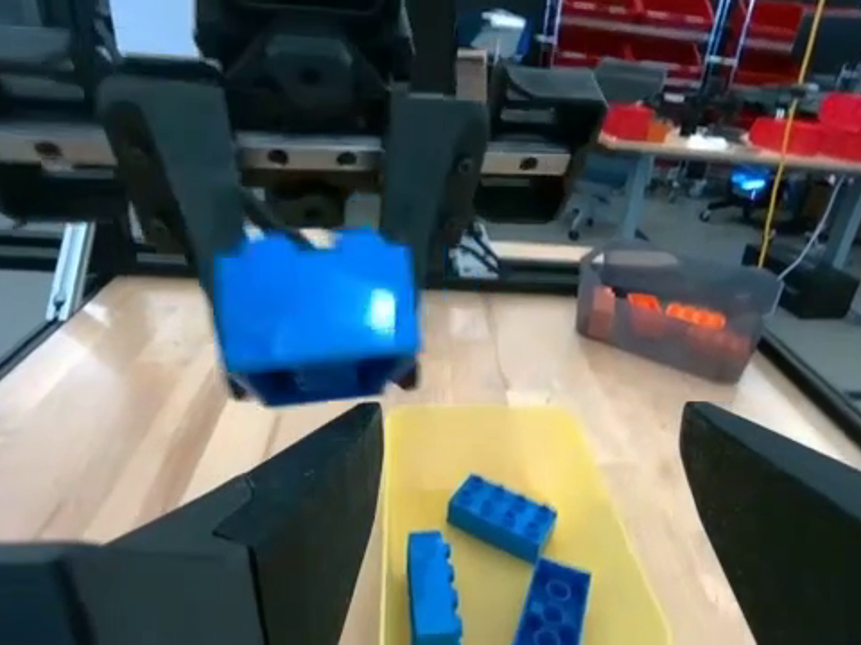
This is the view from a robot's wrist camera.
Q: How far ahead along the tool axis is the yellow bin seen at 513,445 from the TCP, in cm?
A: 24.5 cm forward.
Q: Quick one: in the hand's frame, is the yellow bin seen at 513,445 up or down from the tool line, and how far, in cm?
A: 15.9 cm down.
